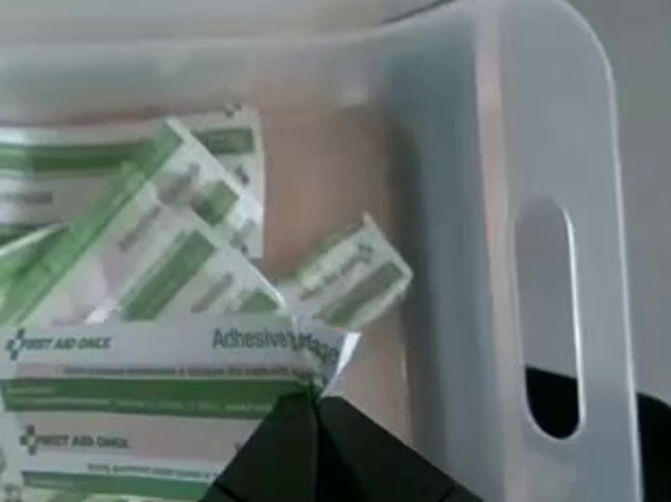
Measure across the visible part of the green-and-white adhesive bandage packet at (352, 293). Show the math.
Real size ≈ 2.5 cm
Endpoints: (319, 250), (373, 320)
Size in pixels = √((373 - 319)² + (320 - 250)²) = 88 px
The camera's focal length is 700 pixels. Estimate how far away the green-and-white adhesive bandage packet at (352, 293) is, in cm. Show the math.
Depth = focal length · real size / size in pixels = 700 · 2.5 / 88 = 19.9 cm
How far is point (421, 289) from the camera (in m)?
0.203
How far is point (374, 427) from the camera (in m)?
0.092
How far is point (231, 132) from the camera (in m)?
0.181
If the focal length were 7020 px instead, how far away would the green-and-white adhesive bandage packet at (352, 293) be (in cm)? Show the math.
Depth = focal length · real size / size in pixels = 7020 · 2.5 / 88 = 199.4 cm
